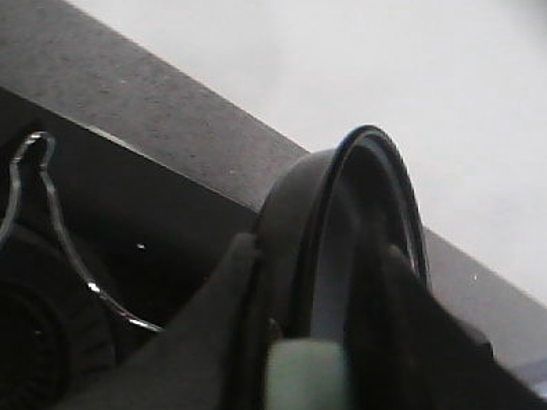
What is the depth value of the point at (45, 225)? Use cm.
34.2 cm
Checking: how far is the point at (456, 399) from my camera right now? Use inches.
2.7 in
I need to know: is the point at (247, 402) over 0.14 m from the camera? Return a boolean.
False
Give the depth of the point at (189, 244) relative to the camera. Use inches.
18.7 in
